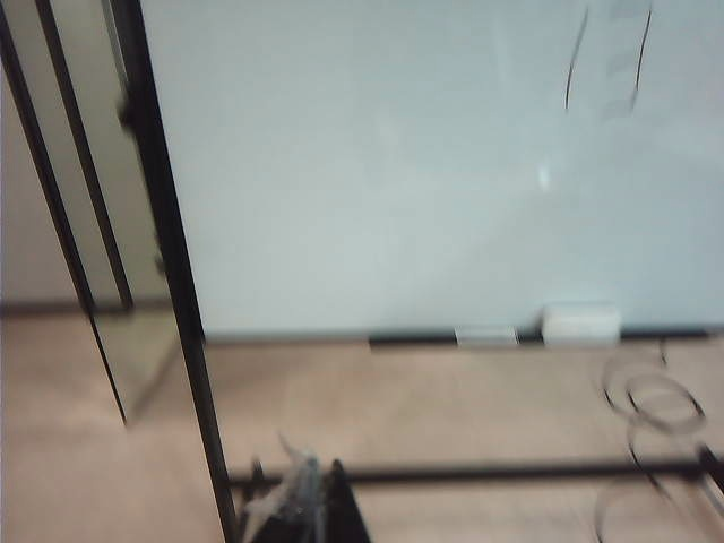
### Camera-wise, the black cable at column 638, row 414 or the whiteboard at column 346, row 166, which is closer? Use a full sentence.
Comparing the black cable at column 638, row 414 with the whiteboard at column 346, row 166, the nearer to the camera is the whiteboard.

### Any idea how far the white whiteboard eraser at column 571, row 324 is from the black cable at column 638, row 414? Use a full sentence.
The distance of the white whiteboard eraser at column 571, row 324 from the black cable at column 638, row 414 is about 1046 mm.

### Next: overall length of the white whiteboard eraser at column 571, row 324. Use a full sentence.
In real life, the white whiteboard eraser at column 571, row 324 is about 131 mm long.

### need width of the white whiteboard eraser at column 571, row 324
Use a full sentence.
The white whiteboard eraser at column 571, row 324 has a width of 70 mm.

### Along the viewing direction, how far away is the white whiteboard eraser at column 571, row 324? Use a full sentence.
The distance from the camera to the white whiteboard eraser at column 571, row 324 is 879 mm.

